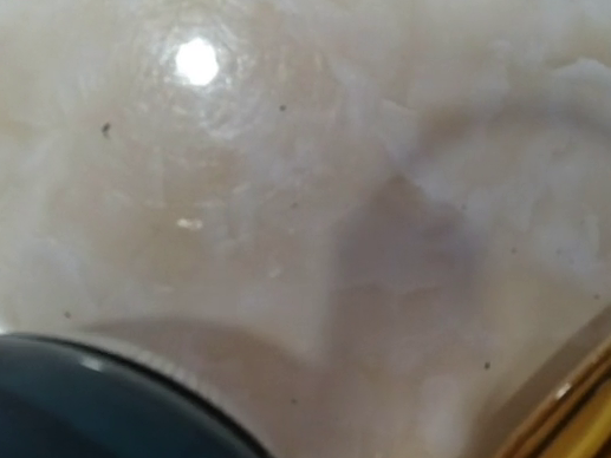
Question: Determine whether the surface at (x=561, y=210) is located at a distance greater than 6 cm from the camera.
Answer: Yes.

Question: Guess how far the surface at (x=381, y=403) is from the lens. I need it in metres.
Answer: About 0.158 m.

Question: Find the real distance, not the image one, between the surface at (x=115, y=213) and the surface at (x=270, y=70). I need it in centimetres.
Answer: About 5.4 cm.

